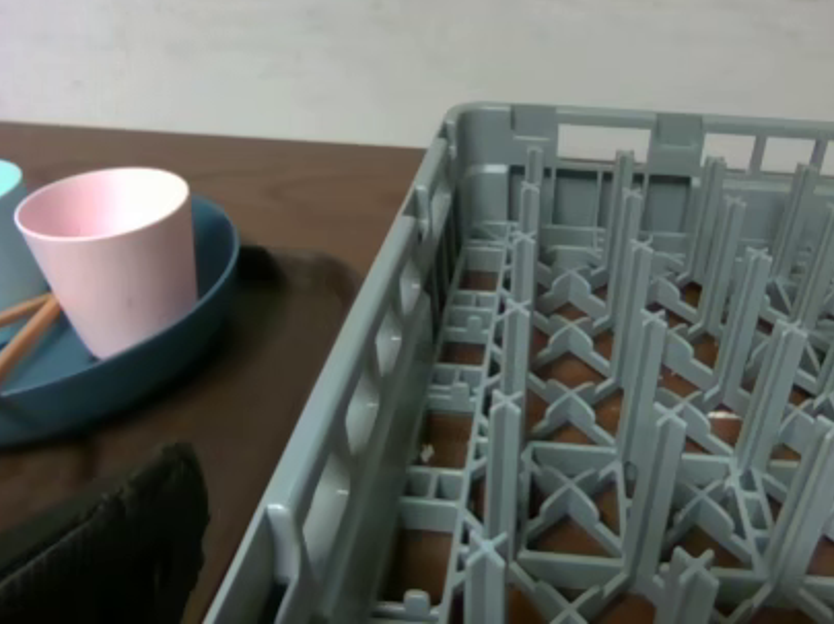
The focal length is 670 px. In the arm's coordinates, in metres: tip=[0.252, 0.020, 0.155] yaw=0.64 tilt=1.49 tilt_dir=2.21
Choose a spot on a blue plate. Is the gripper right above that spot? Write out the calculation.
Blue plate: pixel (64, 388)
Where the gripper would land: below the image
Gap right in the image ≈ -0.189 m
Gap up in the image ≈ 0.147 m
Image right, in the arm's axes = (cos(yaw), sin(yaw)) = (cos(0.64), sin(0.64)) = (0.802, 0.597)
Image up, in the arm's axes = (-sin(yaw), cos(yaw)) = (-0.597, 0.802)
Move = gap right · image right + gap up · image up = -0.189 · (0.802, 0.597) + 0.147 · (-0.597, 0.802) = (-0.239, 0.005) m
Target = tip + move = (0.252, 0.020) + (-0.239, 0.005) = (0.013, 0.025) m
Distance to move = √((-0.239)² + 0.005²) = 0.239 m
Lined up (within 0.02 m)? 0.239 ≥ 0.02, so no
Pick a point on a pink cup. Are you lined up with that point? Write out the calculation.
Pink cup: pixel (139, 250)
Where the gripper would land: below the image
Gap right in the image ≈ -0.170 m
Gap up in the image ≈ 0.195 m
Image right, in the arm's axes = (cos(yaw), sin(yaw)) = (cos(0.64), sin(0.64)) = (0.802, 0.597)
Image up, in the arm's axes = (-sin(yaw), cos(yaw)) = (-0.597, 0.802)
Move = gap right · image right + gap up · image up = -0.170 · (0.802, 0.597) + 0.195 · (-0.597, 0.802) = (-0.253, 0.055) m
Target = tip + move = (0.252, 0.020) + (-0.253, 0.055) = (-0.001, 0.075) m
Distance to move = √((-0.253)² + 0.055²) = 0.259 m
Lined up (within 0.02 m)? 0.259 ≥ 0.02, so no
